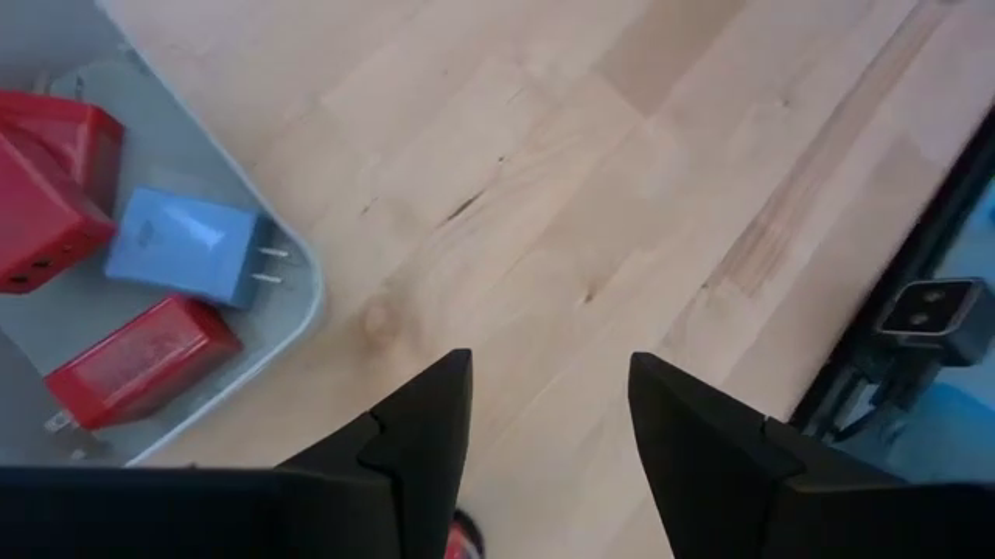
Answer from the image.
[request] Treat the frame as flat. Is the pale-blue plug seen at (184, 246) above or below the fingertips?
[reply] In the frame, the pale-blue plug seen at (184, 246) is above the fingertips.
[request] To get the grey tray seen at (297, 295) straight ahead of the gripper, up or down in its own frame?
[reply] Move down.
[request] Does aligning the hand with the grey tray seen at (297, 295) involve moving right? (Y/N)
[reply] N
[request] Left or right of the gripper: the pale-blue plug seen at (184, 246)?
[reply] I'd say left.
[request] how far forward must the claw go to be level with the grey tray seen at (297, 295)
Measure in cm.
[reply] Estimated 14.4 centimetres.
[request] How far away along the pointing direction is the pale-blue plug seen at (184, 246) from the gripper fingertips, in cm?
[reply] Close to 12.3 centimetres.
